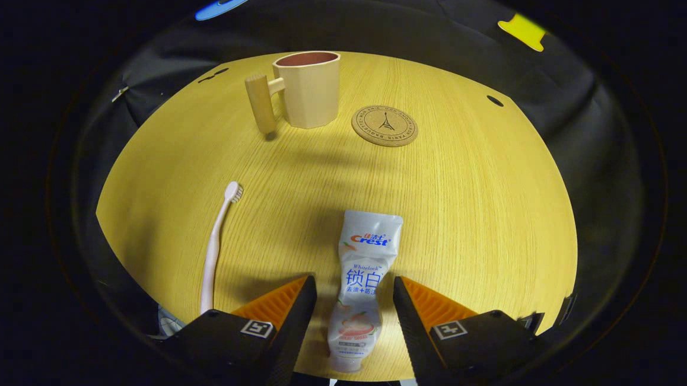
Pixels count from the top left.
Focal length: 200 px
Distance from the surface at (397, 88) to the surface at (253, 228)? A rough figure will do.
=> ~35 centimeters
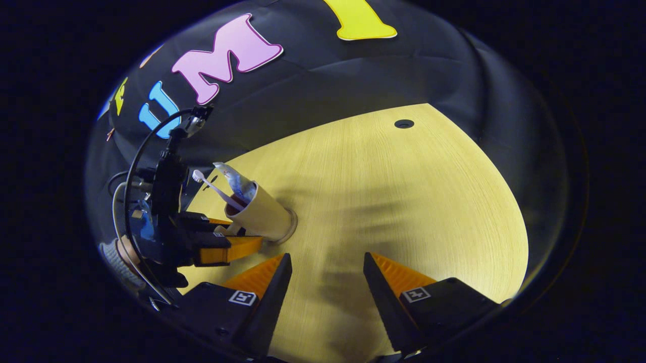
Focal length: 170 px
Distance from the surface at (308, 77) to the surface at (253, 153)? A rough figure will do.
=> ~43 centimeters
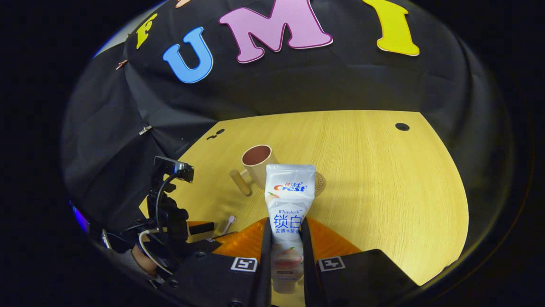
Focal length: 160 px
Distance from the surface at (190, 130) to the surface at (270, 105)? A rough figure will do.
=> ~63 centimeters
